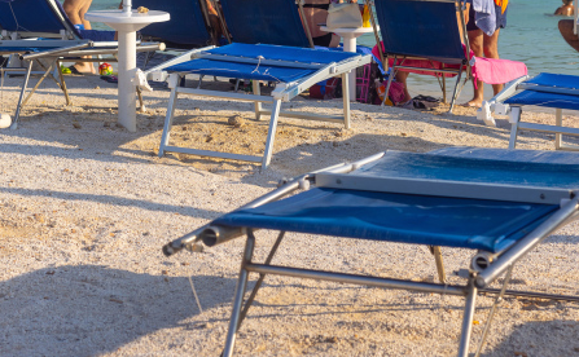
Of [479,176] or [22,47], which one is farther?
[22,47]

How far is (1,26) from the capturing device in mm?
6948

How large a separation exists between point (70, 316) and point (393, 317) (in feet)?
3.40

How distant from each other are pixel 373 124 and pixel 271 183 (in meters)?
1.47

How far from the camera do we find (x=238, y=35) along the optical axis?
6.95 m

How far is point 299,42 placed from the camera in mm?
6740

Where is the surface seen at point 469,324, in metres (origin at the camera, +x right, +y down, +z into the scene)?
(0.40, 0.32, 2.09)

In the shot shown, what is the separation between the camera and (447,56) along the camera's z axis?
21.4 ft

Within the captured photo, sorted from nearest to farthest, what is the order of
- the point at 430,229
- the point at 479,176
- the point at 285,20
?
the point at 430,229 < the point at 479,176 < the point at 285,20

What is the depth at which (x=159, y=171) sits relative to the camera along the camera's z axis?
15.7ft

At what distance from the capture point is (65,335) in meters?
2.86

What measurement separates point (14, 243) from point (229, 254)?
0.85 m

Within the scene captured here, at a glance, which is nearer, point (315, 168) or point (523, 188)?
point (523, 188)

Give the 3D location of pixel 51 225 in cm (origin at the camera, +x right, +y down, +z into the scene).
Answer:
(-100, 20, 387)

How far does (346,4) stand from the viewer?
6.11 m

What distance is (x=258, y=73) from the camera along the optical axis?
196 inches

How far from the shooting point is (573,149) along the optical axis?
16.8ft

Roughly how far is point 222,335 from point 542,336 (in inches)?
38.2

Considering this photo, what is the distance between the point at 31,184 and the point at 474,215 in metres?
2.65

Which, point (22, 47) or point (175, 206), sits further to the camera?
point (22, 47)

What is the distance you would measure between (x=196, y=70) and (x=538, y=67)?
6.88 m

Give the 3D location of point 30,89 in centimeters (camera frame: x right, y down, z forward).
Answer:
(-193, -66, 686)

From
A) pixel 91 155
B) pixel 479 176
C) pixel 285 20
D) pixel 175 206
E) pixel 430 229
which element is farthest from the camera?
pixel 285 20
